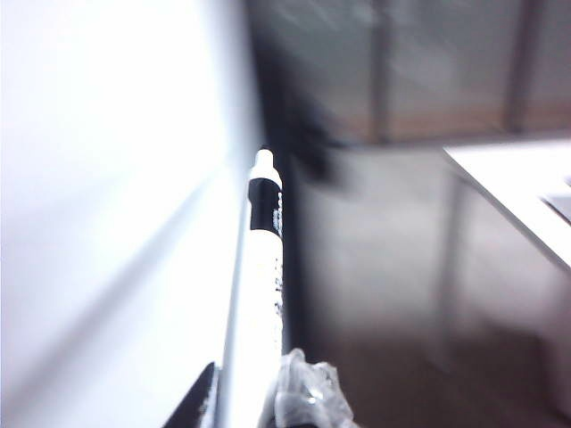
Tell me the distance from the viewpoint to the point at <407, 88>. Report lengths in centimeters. 254.2 centimeters from the camera.
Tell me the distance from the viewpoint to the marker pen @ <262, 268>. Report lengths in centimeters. 11.1 centimeters from the camera.
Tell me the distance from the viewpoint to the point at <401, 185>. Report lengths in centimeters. 231.8 centimeters from the camera.
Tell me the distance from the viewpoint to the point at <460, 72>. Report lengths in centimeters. 251.6 centimeters from the camera.
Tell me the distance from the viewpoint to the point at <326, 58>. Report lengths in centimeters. 241.3 centimeters from the camera.
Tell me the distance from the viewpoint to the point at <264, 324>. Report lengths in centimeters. 10.0 centimeters from the camera.
